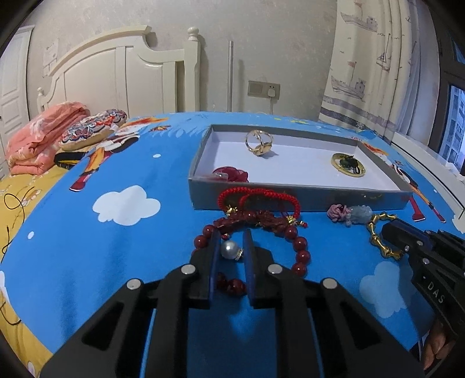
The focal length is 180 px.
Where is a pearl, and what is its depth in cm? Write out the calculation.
Location: (229, 249)
Edges: (230, 260), (232, 240)
Size in pixels = sqrt((232 - 230)^2 + (260 - 240)^2) = 20 px
Actual size ≈ 1.4 cm
Distance = focal length * actual size / size in pixels = 180 * 1.4 / 20 = 12.6 cm
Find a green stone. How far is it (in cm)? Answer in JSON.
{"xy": [349, 164], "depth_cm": 24.1}
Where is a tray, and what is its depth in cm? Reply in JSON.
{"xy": [348, 196], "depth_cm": 15.2}
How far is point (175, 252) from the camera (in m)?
0.128
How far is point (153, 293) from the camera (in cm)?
6.3
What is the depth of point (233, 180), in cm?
16.7
